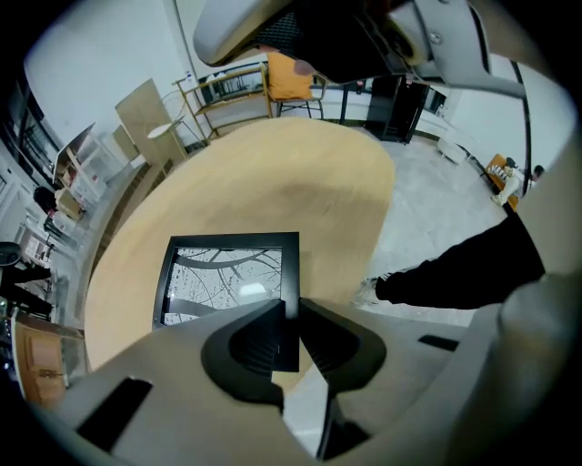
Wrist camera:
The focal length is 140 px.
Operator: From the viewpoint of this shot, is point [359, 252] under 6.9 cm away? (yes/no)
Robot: no
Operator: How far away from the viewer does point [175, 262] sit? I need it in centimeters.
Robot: Roughly 12.4 cm.
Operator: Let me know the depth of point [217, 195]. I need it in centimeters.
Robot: 24.2 cm, roughly.
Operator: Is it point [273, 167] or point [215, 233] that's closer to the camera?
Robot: That's point [215, 233].
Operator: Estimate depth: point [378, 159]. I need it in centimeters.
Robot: Roughly 26.9 cm from the viewpoint.
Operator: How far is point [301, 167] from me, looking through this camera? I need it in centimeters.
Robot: That's 26.3 cm.
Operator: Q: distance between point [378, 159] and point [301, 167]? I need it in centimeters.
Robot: Best guess: 19.0 cm.
